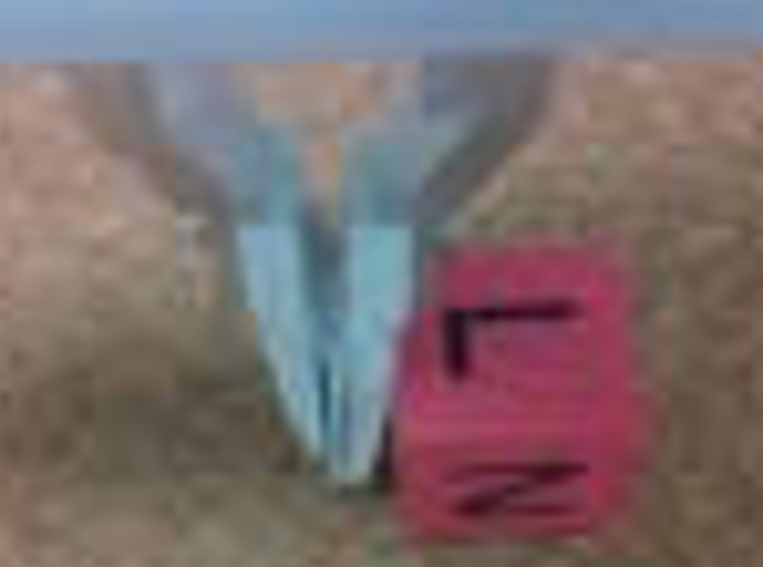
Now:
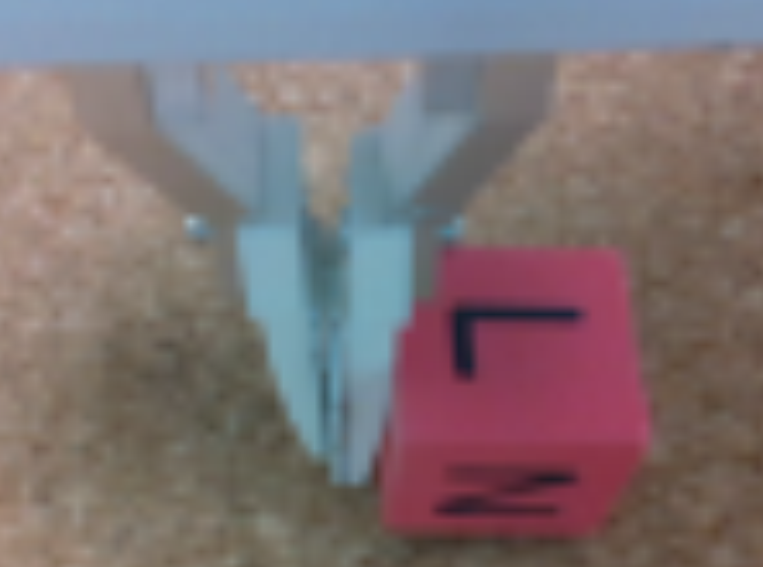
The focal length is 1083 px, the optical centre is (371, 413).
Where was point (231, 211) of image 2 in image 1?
moved
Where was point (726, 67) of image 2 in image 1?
out of view
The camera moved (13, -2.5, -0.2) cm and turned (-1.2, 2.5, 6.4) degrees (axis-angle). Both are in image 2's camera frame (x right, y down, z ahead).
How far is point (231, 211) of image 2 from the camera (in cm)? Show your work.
Match in image 1: it moved, so can't triangulate
Depth ≈ 14.4 cm
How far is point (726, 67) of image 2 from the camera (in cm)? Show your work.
Match in image 1: out of view, so can't triangulate
Depth ≈ 22.7 cm
